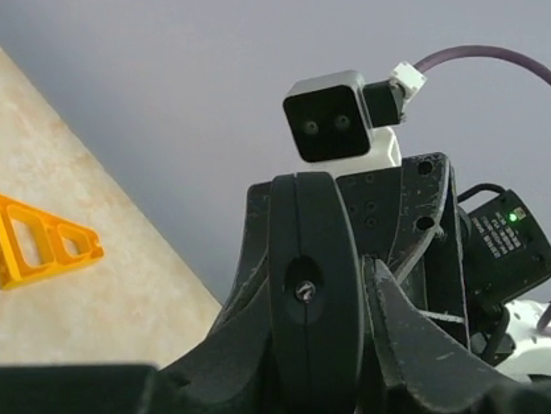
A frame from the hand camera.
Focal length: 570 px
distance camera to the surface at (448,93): 71.5 cm
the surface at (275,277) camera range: 8.7 cm
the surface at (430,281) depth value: 24.8 cm
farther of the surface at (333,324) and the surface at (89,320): The surface at (89,320)
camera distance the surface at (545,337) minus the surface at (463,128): -28.7 cm
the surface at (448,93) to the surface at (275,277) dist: 68.5 cm
